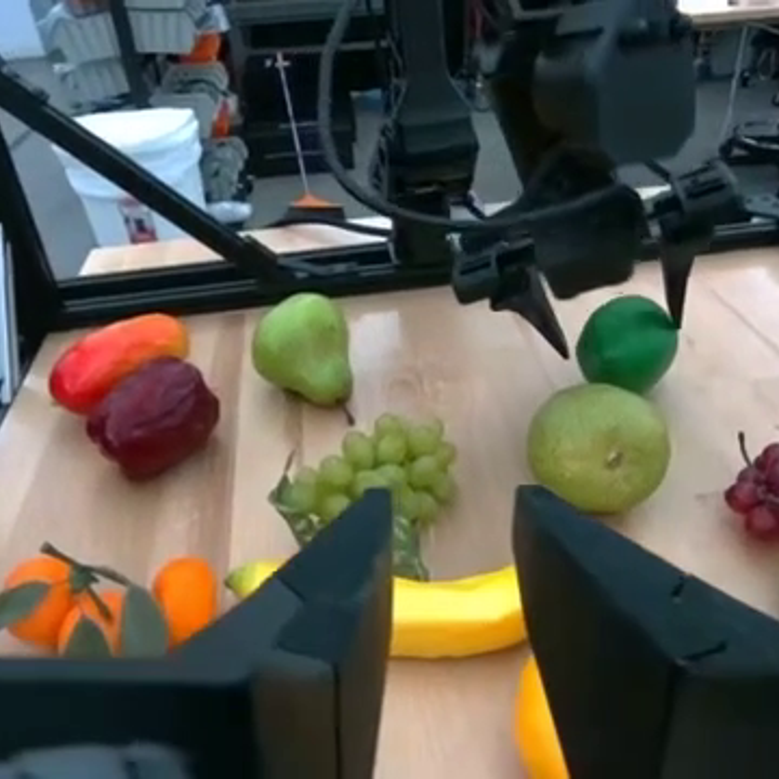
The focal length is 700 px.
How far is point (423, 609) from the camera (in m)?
0.333
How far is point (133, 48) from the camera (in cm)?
228.4
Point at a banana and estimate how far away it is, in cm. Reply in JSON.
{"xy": [455, 617], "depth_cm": 33.0}
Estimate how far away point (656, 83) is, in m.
0.323
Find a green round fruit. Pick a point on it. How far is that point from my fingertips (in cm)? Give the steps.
Where the fingertips would meet: at (451, 512), depth: about 10.9 cm
Green round fruit: at (628, 338), depth: about 47.1 cm
Forward = object depth - fingertip depth = 47.1 - 10.9 = 36.2 cm
Right of the fingertips: about 15.5 cm
Down from the fingertips: about -5.5 cm
Straight-line distance = sqrt(forward^2 + right^2 + down^2) = sqrt(36.2^2 + 15.5^2 + (-5.5)^2) = 39.8 cm
